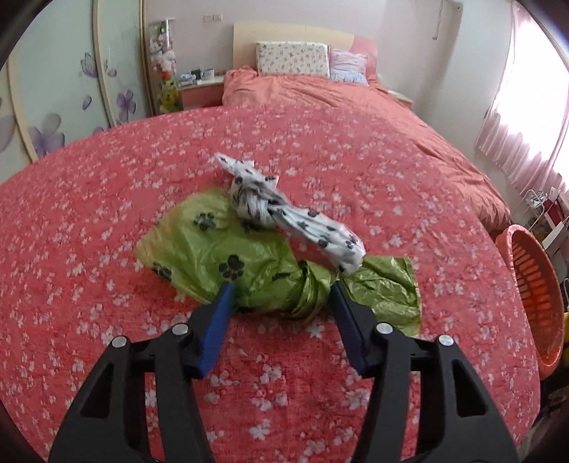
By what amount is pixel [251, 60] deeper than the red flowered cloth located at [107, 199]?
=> Roughly 1389 mm
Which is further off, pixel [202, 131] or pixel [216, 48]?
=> Pixel [216, 48]
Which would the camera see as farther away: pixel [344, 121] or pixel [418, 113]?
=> Pixel [418, 113]
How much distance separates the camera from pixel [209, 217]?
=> Roughly 149 mm
